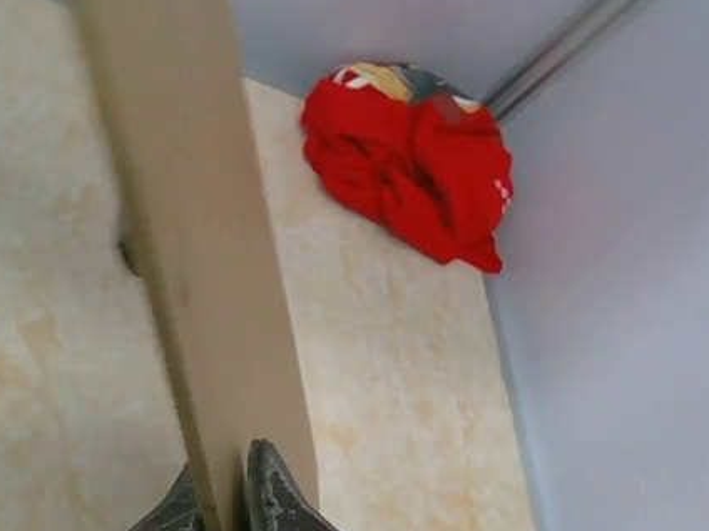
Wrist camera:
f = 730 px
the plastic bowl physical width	Plastic bowl not visible.
